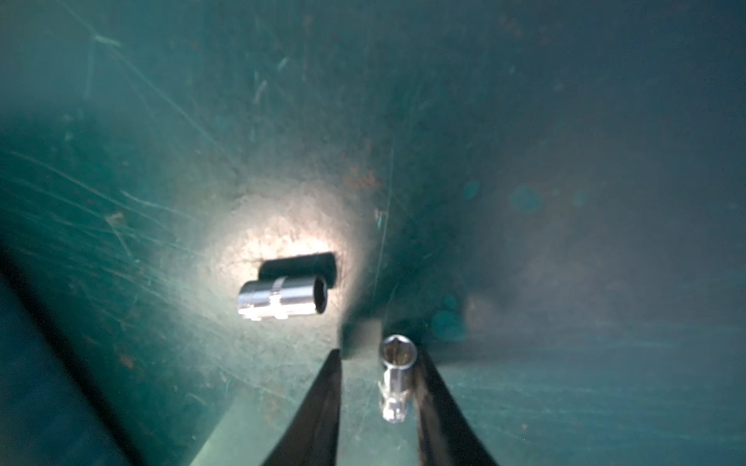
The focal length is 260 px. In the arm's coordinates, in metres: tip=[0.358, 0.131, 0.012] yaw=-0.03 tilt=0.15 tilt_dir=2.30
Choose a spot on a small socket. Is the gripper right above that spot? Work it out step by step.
Small socket: at (397, 374)
Spot straight below the gripper: (373, 366)
Offset right in the picture ≈ 0.008 m
Offset up in the picture ≈ 0.009 m, after correcting for the viewing angle (in raw pixels, the point is below the landing spot)
Picture right, in the arm's axes = (cos(yaw), sin(yaw)) = (cos(-0.03), sin(-0.03)) = (1.000, -0.030)
Picture up, in the arm's axes = (-sin(yaw), cos(yaw)) = (0.030, 1.000)
Move = offset right × picture right + offset up × picture up = 0.008 × (1.000, -0.030) + 0.009 × (0.030, 1.000) = (0.008, 0.009) m
Target = tip + move = (0.358, 0.131) + (0.008, 0.009) = (0.366, 0.140) m
Distance to move = √(0.008² + 0.009²) = 0.012 m
Lined up (within 0.02 m)? 0.012 < 0.02, so yes
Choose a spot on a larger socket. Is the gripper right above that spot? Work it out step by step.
Larger socket: at (283, 301)
Spot straight below the gripper: (373, 366)
Offset right in the picture ≈ -0.027 m
Offset up in the picture ≈ 0.033 m
Picture right, in the arm's axes = (cos(yaw), sin(yaw)) = (cos(-0.03), sin(-0.03)) = (1.000, -0.030)
Picture up, in the arm's axes = (-sin(yaw), cos(yaw)) = (0.030, 1.000)
Move = offset right × picture right + offset up × picture up = -0.027 × (1.000, -0.030) + 0.033 × (0.030, 1.000) = (-0.026, 0.034) m
Target = tip + move = (0.358, 0.131) + (-0.026, 0.034) = (0.332, 0.165) m
Distance to move = √((-0.026)² + 0.034²) = 0.043 m
Lined up (within 0.02 m)? 0.043 ≥ 0.02, so no
